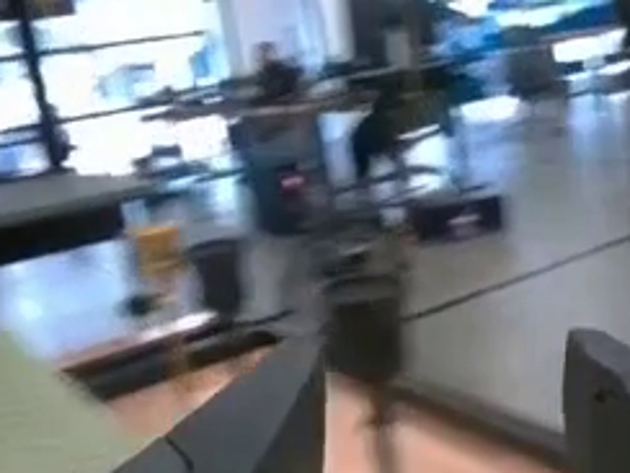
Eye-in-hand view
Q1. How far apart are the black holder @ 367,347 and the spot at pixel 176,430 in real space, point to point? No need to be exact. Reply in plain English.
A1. In the real scene, the black holder @ 367,347 and the spot at pixel 176,430 are separated by 0.2 meters, point to point.

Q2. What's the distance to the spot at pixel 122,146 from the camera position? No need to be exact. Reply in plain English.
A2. The spot at pixel 122,146 lies at roughly 5.2 meters from the camera.

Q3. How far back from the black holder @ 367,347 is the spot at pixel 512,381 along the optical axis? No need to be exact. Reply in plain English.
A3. Measured from the camera, the spot at pixel 512,381 sits behind the black holder @ 367,347 by 2.5 meters.

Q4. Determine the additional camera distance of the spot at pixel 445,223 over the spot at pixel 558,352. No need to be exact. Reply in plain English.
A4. From the viewpoint, the spot at pixel 445,223 is farther than the spot at pixel 558,352 by approximately 1.8 meters.

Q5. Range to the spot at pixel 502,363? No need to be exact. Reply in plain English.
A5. The camera depth at the spot at pixel 502,363 is 2.9 meters.

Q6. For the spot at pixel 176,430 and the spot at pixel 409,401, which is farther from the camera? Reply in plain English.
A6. Comparing the spot at pixel 409,401 and the spot at pixel 176,430, the more distant object is the spot at pixel 409,401.

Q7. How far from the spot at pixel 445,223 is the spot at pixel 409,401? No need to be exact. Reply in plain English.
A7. The Euclidean distance from the spot at pixel 409,401 to the spot at pixel 445,223 measures 4.1 meters.

